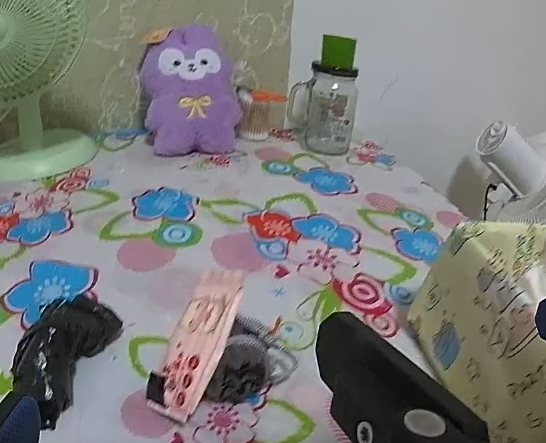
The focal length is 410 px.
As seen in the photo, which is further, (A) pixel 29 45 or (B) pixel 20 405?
(A) pixel 29 45

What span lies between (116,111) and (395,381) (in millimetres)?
679

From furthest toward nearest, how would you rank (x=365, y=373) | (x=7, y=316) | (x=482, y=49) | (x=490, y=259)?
(x=482, y=49) > (x=7, y=316) > (x=490, y=259) > (x=365, y=373)

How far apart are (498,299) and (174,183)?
1.268 feet

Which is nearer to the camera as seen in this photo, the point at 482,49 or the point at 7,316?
the point at 7,316

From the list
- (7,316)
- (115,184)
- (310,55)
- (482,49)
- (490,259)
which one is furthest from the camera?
(482,49)

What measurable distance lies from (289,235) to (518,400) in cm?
27.0

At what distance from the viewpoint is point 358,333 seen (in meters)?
0.088

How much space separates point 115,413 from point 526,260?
0.326m

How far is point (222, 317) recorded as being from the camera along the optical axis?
0.729 ft

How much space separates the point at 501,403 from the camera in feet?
0.649

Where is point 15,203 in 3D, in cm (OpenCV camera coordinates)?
(-29.8, -2.9, 41.5)

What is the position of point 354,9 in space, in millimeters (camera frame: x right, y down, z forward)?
(161, -392, 677)

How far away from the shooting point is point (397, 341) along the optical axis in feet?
0.969

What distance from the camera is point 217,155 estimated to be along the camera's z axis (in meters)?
0.586

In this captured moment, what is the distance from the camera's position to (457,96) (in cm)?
82.2

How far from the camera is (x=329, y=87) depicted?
0.595 meters

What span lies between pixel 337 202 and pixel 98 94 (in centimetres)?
43.2

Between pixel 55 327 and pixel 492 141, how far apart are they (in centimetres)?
82.1

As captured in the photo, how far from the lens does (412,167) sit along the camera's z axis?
2.882ft

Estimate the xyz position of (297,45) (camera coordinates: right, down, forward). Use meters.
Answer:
(0.051, -0.313, 0.686)

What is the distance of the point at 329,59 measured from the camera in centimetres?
58.5

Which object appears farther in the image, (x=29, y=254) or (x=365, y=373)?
(x=29, y=254)
